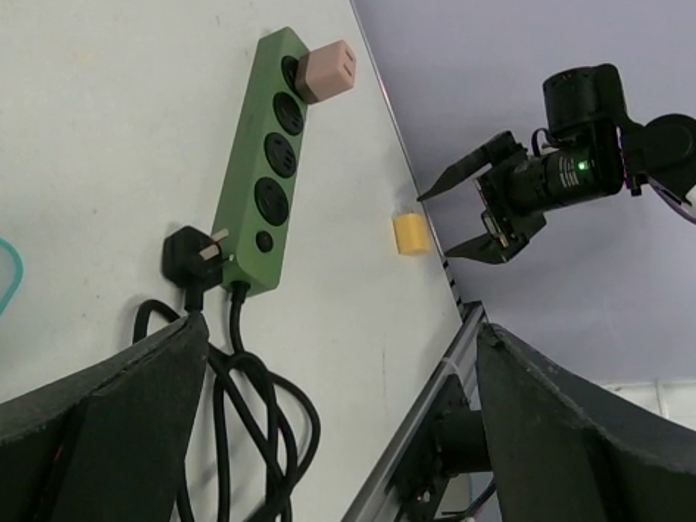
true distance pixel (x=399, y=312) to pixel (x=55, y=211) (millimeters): 391
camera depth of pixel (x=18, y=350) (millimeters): 272
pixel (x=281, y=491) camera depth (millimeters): 333
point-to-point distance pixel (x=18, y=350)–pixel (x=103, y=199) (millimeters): 100
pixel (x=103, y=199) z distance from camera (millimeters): 333
